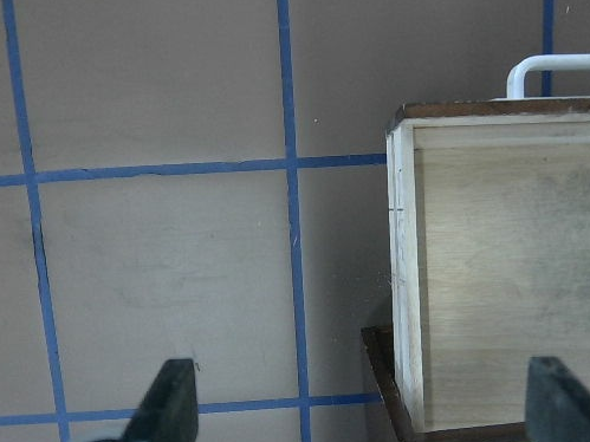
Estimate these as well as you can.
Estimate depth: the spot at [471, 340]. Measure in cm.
Looking through the camera, the spot at [471, 340] is about 40.6 cm away.

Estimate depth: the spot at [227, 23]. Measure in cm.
Looking through the camera, the spot at [227, 23] is about 49.7 cm away.

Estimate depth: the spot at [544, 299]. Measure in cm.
Looking through the camera, the spot at [544, 299] is about 40.5 cm away.

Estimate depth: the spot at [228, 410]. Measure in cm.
Looking through the camera, the spot at [228, 410] is about 54.8 cm away.

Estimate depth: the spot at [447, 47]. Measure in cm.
Looking through the camera, the spot at [447, 47] is about 49.8 cm away.

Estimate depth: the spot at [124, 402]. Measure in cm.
Looking through the camera, the spot at [124, 402] is about 54.7 cm away.

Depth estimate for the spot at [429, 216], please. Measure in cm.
The distance from the camera to the spot at [429, 216] comes out to 40.6 cm.

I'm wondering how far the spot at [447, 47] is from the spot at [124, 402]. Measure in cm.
As the crow flies, the spot at [124, 402] to the spot at [447, 47] is 45.6 cm.

